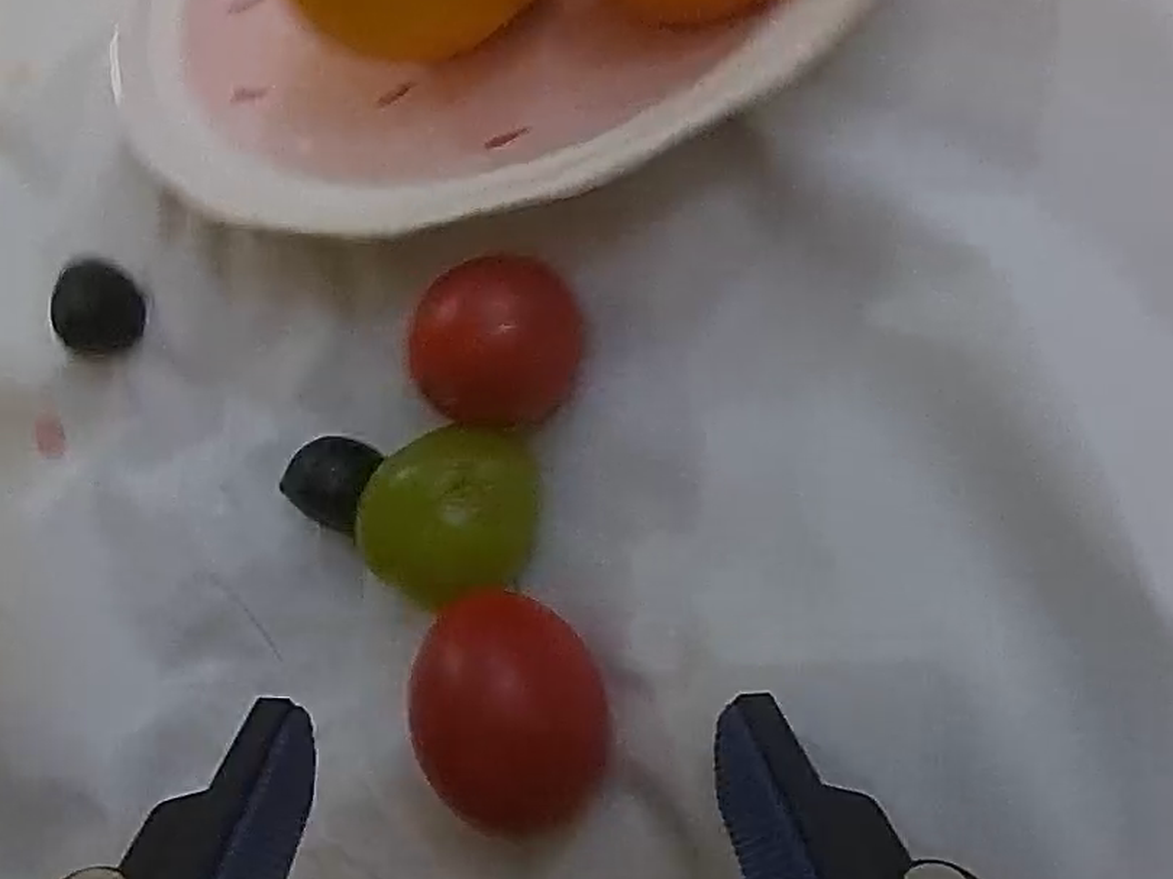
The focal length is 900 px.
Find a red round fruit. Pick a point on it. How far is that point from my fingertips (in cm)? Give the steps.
Where the fingertips would meet: at (522, 736), depth: about 12.9 cm
Red round fruit: at (506, 700), depth: about 13.1 cm
Forward = object depth - fingertip depth = 13.1 - 12.9 = 0.2 cm
Right of the fingertips: about -0.2 cm
Down from the fingertips: about -0.5 cm
Total distance = sqrt(forward^2 + right^2 + down^2) = sqrt(0.2^2 + (-0.2)^2 + (-0.5)^2) = 0.6 cm
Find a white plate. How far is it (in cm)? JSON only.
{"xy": [241, 177], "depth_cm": 17.0}
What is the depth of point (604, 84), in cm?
16.1
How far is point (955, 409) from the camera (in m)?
0.12
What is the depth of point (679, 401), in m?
0.15
